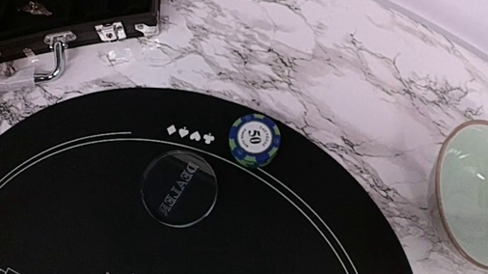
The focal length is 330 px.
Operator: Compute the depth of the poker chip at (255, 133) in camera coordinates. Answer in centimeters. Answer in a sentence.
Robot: Relative to the camera, the poker chip at (255, 133) sits at a depth of 25.9 centimeters.
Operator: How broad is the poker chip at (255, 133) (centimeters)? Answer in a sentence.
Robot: The span of the poker chip at (255, 133) from edge to edge is 4.0 centimeters.
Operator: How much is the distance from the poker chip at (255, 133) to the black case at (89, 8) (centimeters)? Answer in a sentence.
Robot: The black case at (89, 8) lies at a distance from the poker chip at (255, 133) of about 21.8 centimeters.
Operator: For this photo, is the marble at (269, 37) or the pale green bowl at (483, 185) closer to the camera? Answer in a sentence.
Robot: Looking at the marble at (269, 37) and the pale green bowl at (483, 185), the camera sits closer to the pale green bowl.
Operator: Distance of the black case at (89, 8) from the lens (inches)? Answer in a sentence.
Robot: Measured from the camera, the black case at (89, 8) is 12.0 inches away.
